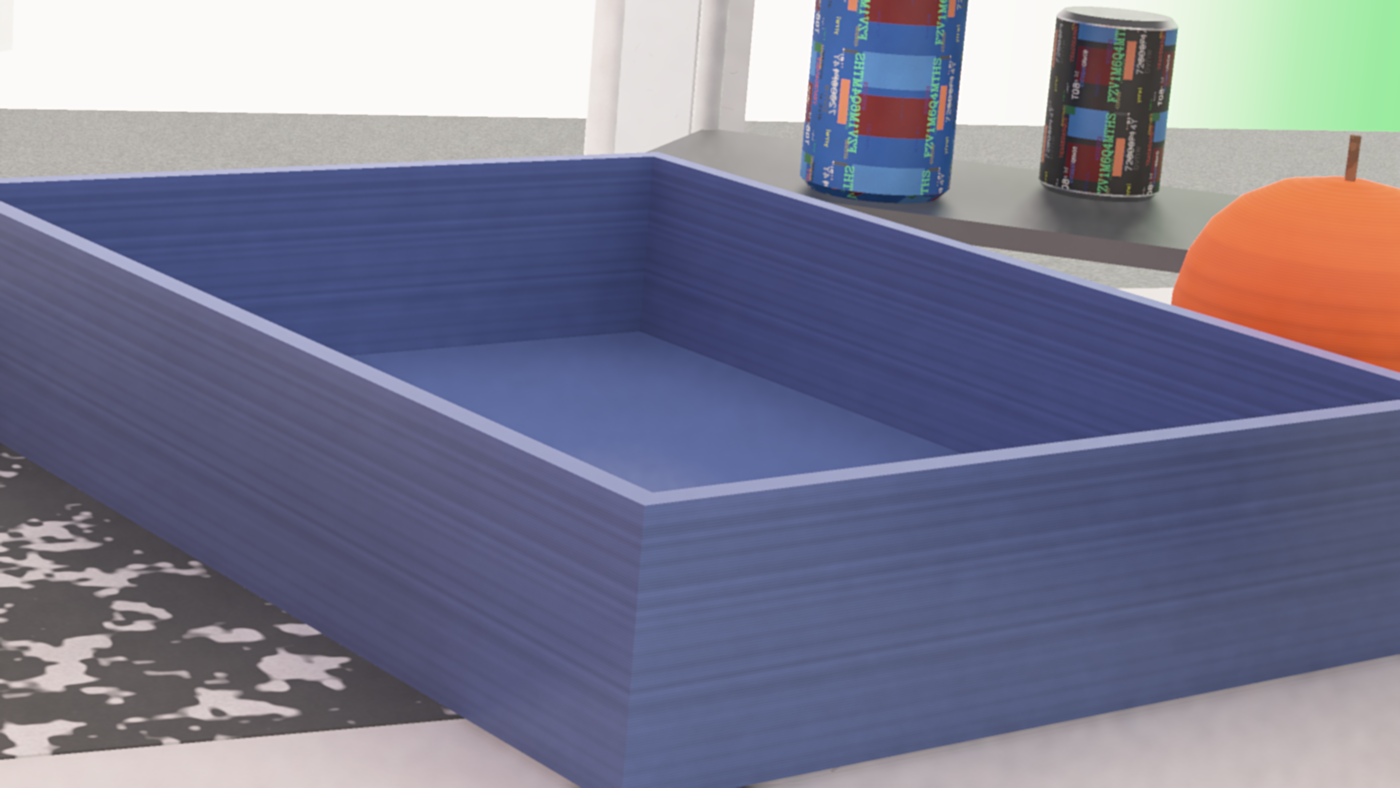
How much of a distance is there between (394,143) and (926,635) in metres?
4.604

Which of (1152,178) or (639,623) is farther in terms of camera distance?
(1152,178)

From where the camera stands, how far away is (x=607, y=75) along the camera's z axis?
1749 millimetres

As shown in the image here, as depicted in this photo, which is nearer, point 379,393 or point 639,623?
point 639,623

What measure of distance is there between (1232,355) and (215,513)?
0.660 feet

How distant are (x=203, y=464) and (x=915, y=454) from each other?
175mm

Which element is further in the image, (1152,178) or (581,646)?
(1152,178)

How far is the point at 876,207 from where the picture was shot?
5.669 ft

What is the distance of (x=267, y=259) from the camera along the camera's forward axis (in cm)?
68.1

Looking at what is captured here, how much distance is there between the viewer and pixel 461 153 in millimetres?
4982

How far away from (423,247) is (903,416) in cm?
12.2

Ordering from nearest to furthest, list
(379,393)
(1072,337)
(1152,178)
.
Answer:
(379,393), (1072,337), (1152,178)

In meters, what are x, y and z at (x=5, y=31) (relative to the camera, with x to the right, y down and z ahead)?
(-1.318, -0.688, 5.690)

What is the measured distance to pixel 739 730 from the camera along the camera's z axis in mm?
457

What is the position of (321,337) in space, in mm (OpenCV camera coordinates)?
(-88, -13, 695)

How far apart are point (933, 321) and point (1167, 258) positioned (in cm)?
104.1

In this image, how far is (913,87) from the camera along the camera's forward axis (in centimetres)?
172.5

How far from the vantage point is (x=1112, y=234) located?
1704 millimetres

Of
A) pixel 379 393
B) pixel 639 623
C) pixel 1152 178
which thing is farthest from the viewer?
pixel 1152 178

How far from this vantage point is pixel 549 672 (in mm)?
459

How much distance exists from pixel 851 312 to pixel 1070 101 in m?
1.148

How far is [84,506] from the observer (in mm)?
576

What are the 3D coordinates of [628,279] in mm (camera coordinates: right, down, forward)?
(-18, -28, 745)
